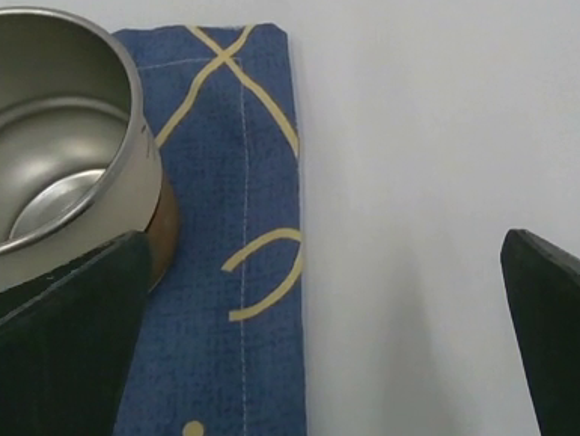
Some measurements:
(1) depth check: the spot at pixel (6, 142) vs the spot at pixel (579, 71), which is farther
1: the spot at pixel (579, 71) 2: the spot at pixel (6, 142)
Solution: 1
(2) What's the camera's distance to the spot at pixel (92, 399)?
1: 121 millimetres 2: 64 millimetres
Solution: 1
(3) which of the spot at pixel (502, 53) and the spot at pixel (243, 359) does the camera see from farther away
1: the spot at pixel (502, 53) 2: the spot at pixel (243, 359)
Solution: 1
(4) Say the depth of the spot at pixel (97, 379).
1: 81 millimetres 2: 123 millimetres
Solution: 2
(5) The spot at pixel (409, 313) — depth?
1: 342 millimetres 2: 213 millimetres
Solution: 2
